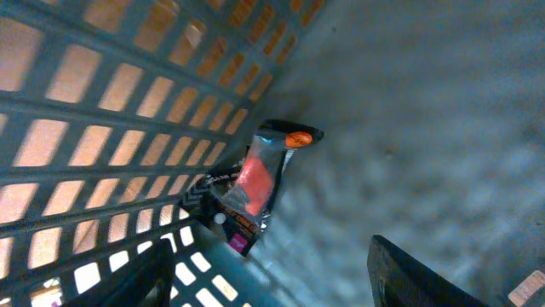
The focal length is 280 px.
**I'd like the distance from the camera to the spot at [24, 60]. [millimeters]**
103mm

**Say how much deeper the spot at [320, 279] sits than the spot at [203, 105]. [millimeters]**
44mm

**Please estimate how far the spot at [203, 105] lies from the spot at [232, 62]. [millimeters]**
36mm

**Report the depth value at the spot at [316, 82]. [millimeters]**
234mm

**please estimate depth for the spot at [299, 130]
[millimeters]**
214mm

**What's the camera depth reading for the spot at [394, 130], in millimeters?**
216mm

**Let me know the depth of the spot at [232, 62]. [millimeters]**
191mm

